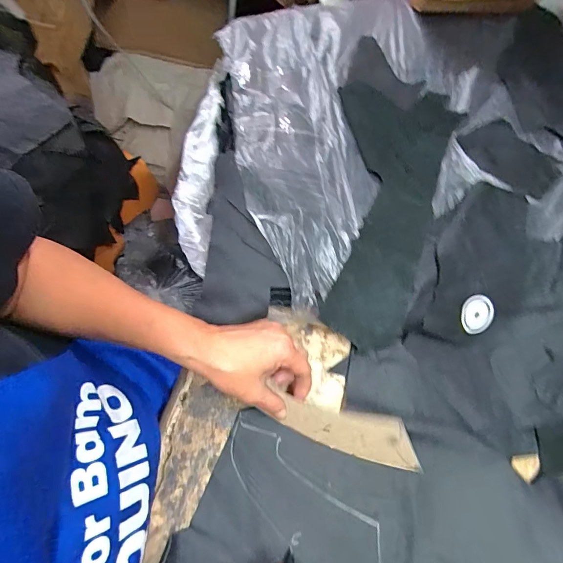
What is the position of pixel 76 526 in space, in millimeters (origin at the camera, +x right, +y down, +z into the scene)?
(-140, 167, 256)

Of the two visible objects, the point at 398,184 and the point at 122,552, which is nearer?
the point at 122,552

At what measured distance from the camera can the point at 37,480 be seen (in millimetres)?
230

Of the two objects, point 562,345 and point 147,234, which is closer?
point 562,345

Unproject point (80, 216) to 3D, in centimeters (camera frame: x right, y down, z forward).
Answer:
(-42.3, -13.7, 79.1)

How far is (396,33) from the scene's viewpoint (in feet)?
1.600

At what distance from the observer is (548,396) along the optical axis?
1.303 ft

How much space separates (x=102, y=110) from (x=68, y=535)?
1075 mm

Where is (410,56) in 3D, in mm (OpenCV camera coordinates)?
(164, -285, 477)

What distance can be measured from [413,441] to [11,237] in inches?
33.95

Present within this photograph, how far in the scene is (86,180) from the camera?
719 millimetres

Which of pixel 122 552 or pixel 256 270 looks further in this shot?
pixel 256 270

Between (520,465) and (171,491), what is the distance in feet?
1.114

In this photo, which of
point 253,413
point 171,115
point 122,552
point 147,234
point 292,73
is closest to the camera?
point 122,552

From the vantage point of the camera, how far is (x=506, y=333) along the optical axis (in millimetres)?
409

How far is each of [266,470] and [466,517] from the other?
7.36 inches

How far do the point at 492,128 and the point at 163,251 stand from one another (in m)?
0.911

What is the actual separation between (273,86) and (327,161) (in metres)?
0.134

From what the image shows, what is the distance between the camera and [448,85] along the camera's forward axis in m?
0.458

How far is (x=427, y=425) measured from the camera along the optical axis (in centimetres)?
37.4

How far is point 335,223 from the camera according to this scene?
388mm

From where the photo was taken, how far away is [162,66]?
1067 mm

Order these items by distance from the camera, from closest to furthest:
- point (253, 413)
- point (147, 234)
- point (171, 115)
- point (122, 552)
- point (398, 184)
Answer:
point (122, 552)
point (253, 413)
point (398, 184)
point (171, 115)
point (147, 234)
